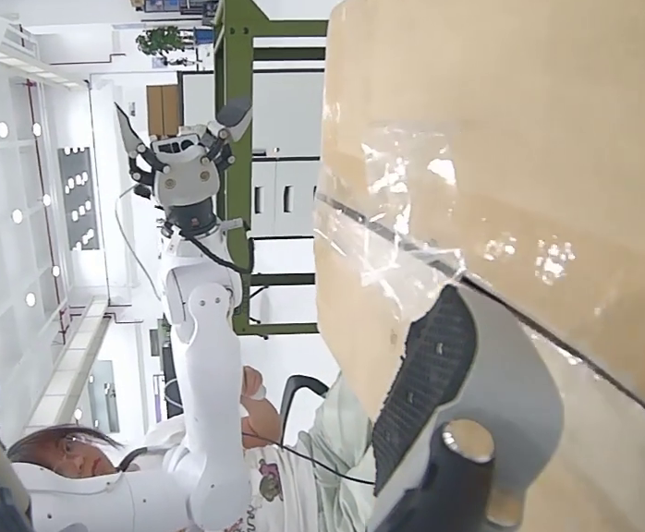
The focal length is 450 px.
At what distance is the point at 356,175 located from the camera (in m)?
0.28

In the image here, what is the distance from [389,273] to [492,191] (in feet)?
0.30

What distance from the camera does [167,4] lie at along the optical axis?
203.49 inches

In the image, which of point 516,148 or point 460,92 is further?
point 460,92

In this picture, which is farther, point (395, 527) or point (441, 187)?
point (441, 187)

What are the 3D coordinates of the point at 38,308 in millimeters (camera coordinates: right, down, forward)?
(-4290, 622, 5903)

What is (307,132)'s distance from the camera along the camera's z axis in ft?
6.25

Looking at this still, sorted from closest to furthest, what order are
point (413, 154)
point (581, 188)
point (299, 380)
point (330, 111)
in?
point (581, 188)
point (413, 154)
point (330, 111)
point (299, 380)

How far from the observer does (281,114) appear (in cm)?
184.4

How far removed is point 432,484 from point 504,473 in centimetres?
1.7

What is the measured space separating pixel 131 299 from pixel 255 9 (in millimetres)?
6447

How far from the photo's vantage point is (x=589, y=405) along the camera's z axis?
0.13 m

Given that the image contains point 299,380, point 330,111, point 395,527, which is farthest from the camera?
point 299,380

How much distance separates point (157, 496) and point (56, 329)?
6.94m

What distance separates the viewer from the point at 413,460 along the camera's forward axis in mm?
81

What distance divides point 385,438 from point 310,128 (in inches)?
75.11

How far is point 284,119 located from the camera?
1857mm

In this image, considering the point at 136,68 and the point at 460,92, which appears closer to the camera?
the point at 460,92

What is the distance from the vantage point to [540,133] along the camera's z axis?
14.2cm

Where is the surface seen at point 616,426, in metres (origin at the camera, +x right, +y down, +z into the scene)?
(0.071, 0.039, 0.118)

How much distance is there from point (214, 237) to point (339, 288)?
0.23 m

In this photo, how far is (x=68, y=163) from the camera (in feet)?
20.23

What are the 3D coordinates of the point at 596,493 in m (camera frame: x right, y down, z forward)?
(0.070, 0.058, 0.123)
